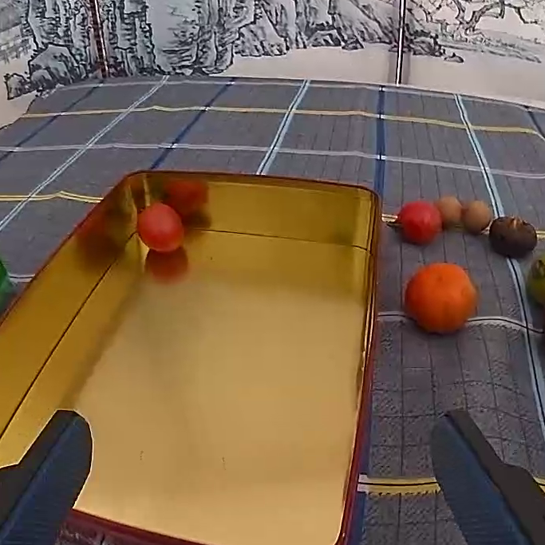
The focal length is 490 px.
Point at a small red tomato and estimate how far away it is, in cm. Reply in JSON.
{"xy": [160, 229], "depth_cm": 32.4}
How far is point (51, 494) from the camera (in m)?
0.08
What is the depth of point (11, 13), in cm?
67.1
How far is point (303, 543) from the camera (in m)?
0.19
